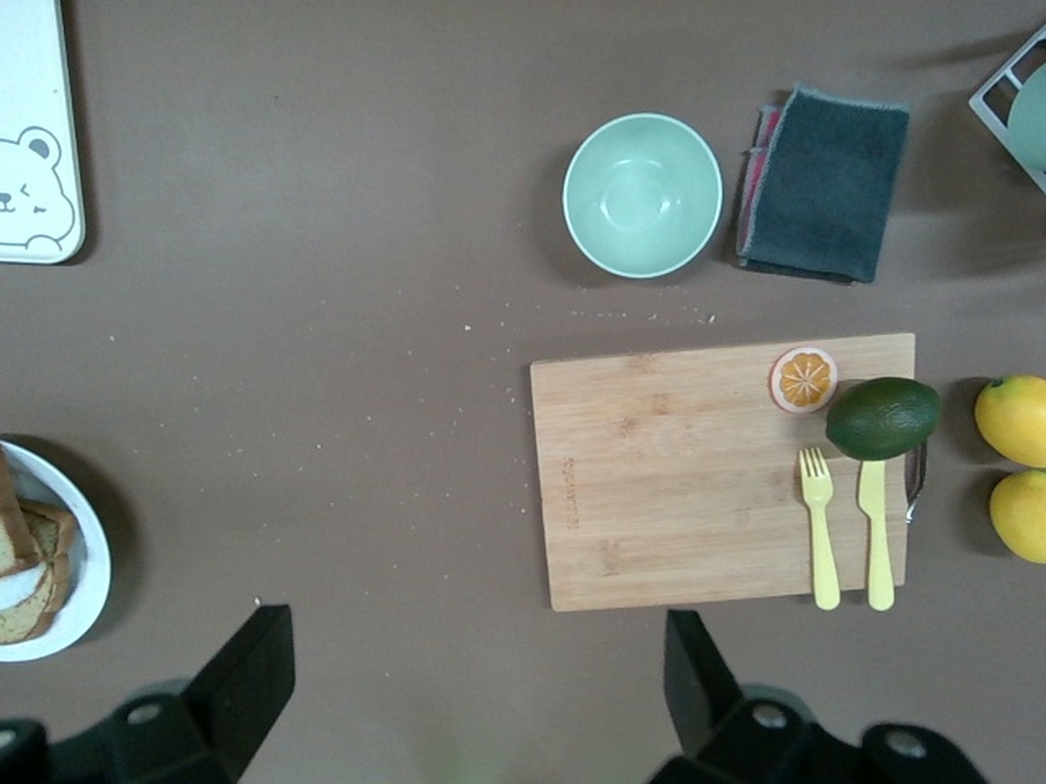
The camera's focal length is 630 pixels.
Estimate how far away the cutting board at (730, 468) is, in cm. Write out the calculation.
True size: about 23.2 cm
Endpoints: (721, 348), (741, 596)
Size in the image = sqrt((741 - 721)^2 + (596 - 348)^2) = 249 px
Distance = focal length * true size / size in the image = 630 * 23.2 / 249 = 58.7 cm
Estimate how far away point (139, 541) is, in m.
0.604
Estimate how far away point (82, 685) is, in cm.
64.0
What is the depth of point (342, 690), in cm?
63.2
